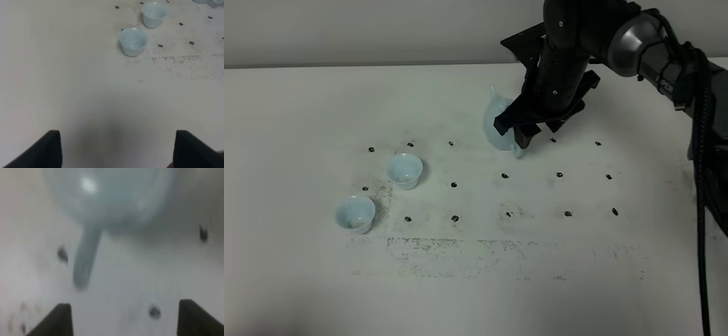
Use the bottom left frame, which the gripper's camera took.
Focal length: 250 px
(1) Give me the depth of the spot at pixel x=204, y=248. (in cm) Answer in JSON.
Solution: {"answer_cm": 19.2}
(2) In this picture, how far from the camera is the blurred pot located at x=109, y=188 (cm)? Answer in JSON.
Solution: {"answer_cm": 18.7}
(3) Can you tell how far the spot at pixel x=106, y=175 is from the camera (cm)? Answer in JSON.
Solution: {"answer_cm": 18.5}
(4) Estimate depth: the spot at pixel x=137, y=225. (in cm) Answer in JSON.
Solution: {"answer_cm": 19.1}
